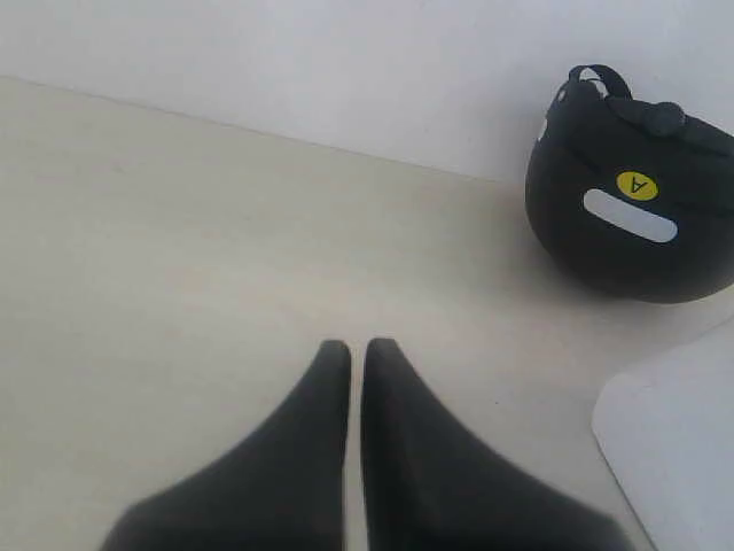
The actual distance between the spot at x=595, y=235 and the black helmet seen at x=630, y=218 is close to 2.7 centimeters.
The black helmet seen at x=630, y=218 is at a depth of 40.1 centimeters.
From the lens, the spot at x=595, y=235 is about 41.9 centimeters away.
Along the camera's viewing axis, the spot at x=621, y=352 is 45.1 centimeters out.
